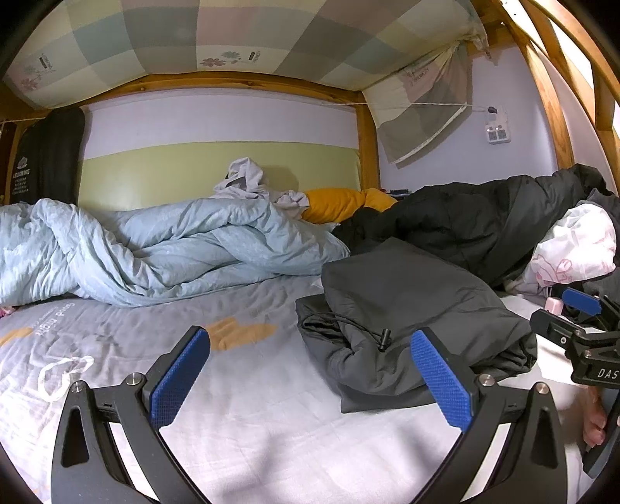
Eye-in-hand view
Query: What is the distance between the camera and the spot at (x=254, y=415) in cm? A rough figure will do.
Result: Approx. 19 centimetres.
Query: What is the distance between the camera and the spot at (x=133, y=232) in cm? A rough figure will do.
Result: Approx. 54 centimetres.
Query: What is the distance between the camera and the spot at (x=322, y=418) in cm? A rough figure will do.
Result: Approx. 19 centimetres.
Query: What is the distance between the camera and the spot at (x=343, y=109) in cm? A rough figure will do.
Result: Approx. 113 centimetres.
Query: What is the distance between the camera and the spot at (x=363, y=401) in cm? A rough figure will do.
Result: Approx. 19 centimetres.
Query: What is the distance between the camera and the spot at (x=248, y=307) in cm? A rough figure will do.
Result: Approx. 49 centimetres.
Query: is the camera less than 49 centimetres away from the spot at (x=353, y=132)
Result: Nope.
